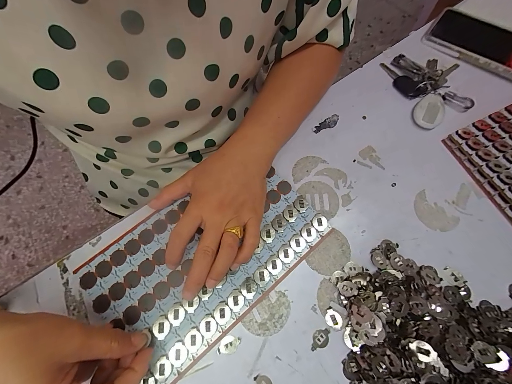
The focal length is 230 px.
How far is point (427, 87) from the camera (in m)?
0.336
